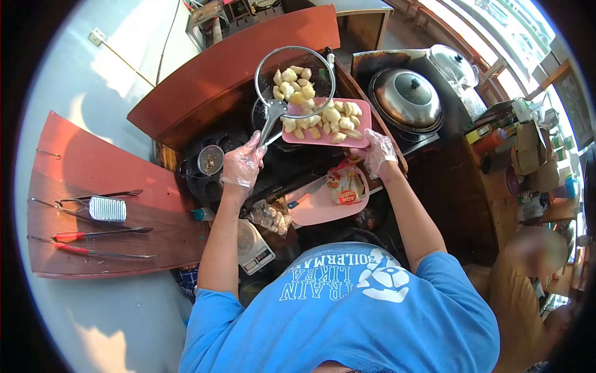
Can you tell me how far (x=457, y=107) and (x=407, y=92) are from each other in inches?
11.44

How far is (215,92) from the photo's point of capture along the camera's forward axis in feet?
1.92

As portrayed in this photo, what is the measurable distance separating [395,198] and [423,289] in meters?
0.24

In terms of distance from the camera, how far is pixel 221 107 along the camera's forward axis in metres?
0.66

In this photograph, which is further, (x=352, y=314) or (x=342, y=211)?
(x=342, y=211)

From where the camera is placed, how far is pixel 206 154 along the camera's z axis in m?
0.67

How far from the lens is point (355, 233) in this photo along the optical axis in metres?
0.62

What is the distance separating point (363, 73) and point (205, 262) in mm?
817

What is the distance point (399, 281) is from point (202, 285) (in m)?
0.39

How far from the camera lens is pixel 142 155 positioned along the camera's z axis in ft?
1.89

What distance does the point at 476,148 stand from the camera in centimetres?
68.2

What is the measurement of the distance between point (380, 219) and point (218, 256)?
0.83 metres

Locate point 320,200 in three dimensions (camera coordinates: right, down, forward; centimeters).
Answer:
(4.9, 3.3, 76.9)

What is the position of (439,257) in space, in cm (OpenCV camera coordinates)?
(26.9, 13.2, 30.9)

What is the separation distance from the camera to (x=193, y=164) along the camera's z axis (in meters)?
0.68

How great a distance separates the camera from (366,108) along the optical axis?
0.47 m

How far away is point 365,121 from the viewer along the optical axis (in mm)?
471

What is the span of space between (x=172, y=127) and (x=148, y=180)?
0.25 metres

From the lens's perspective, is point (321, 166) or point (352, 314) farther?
point (321, 166)

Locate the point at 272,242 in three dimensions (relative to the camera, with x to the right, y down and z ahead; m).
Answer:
(-0.144, 0.203, 0.752)
